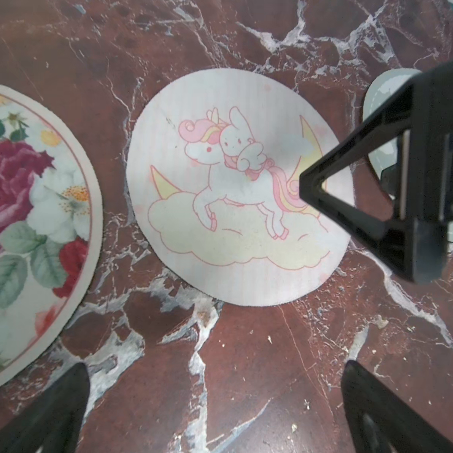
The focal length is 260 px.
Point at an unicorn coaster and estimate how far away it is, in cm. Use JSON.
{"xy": [229, 135], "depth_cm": 19.9}
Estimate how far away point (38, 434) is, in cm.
6.8
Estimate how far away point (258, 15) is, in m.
0.24
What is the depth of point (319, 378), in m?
0.17
